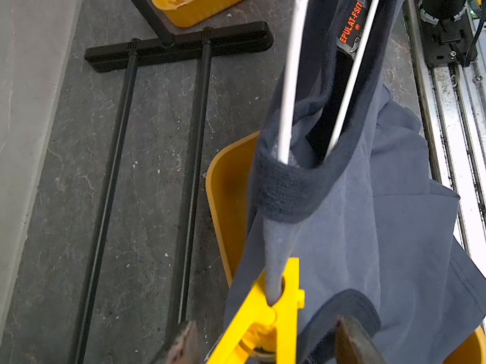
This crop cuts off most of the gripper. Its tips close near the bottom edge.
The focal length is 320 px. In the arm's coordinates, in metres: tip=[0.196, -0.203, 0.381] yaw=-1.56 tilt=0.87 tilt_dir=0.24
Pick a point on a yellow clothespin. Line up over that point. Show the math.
Yellow clothespin: pixel (263, 326)
Where the gripper would land: (265, 341)
Gap right in the image ≈ 0.002 m
Gap up in the image ≈ 0.005 m
Image right, in the arm's axes = (cos(yaw), sin(yaw)) = (cos(-1.56), sin(-1.56)) = (0.011, -1.000)
Image up, in the arm's axes = (-sin(yaw), cos(yaw)) = (1.000, 0.011)
Move = gap right × image right + gap up × image up = 0.002 × (0.011, -1.000) + 0.005 × (1.000, 0.011) = (0.005, -0.002) m
Target = tip + move = (0.196, -0.203) + (0.005, -0.002) = (0.201, -0.205) m
Length of the move = √(0.005² + (-0.002)²) = 0.005 m
Lined up to begin with (within 0.02 m)? 0.005 < 0.02, so yes
